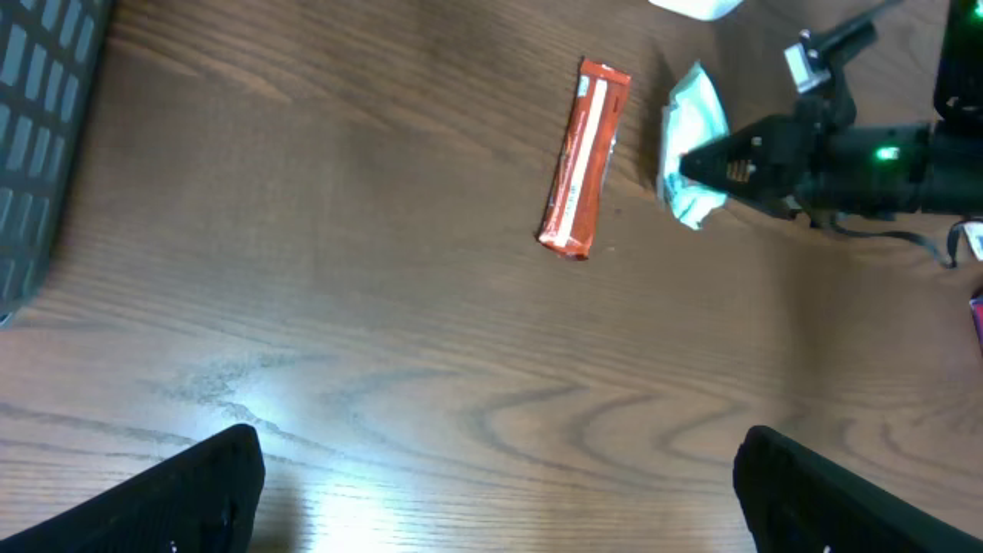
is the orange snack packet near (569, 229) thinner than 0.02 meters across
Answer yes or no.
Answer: no
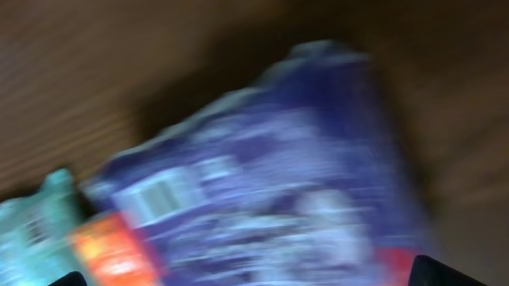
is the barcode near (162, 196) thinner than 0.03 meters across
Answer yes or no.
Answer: yes
